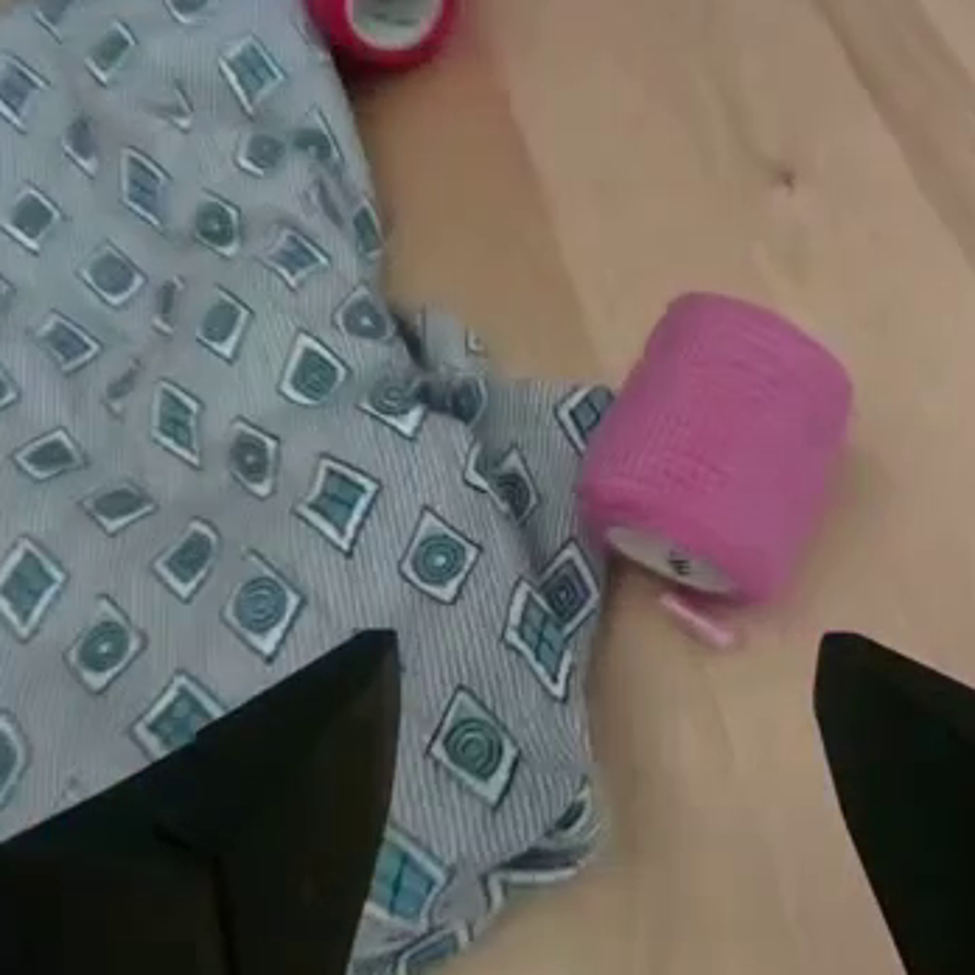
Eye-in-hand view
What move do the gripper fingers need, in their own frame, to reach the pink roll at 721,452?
Right by 30mm / up by 5mm / forward by 77mm
